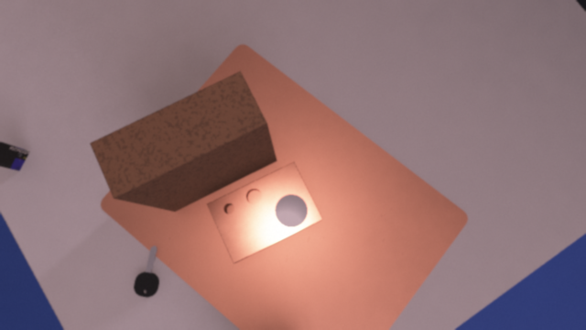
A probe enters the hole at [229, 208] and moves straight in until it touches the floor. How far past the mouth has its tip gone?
about 0.020 metres
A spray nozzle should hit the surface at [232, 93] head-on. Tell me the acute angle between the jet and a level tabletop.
about 90°
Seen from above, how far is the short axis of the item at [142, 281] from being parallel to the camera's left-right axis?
about 13°
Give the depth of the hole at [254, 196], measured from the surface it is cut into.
about 0.014 metres
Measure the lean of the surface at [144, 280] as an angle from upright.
about 90°
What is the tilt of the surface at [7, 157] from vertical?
about 0°
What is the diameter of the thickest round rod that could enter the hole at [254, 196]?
about 0.017 metres
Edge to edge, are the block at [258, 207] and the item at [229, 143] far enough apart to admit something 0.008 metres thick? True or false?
true
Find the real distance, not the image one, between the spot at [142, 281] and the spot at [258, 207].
about 0.153 metres
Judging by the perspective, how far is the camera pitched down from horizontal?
about 80°
